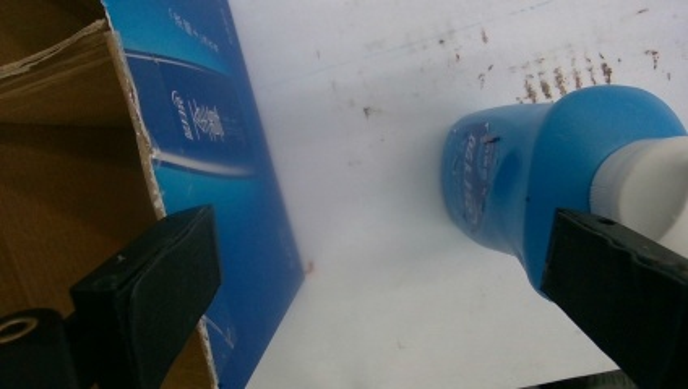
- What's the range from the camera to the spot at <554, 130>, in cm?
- About 11.9 cm from the camera.
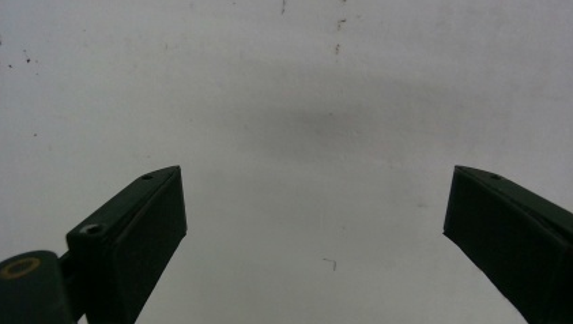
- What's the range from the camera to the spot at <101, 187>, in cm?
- About 17.3 cm from the camera.
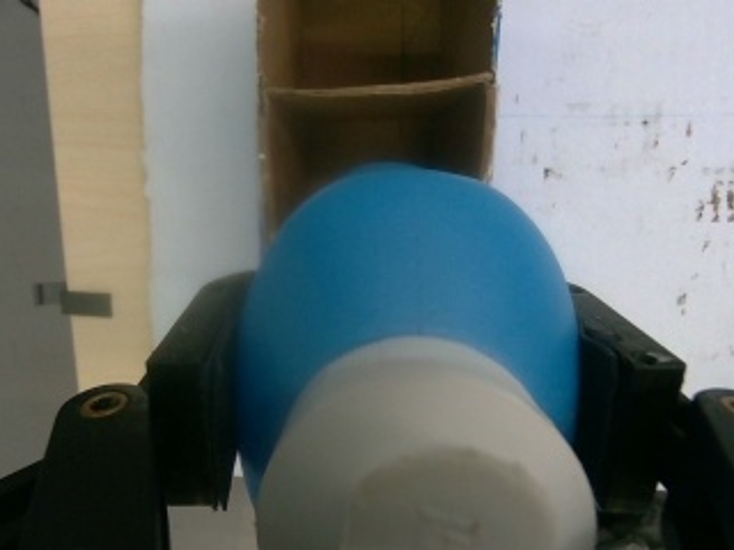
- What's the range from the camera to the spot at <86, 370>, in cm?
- About 42.5 cm from the camera.
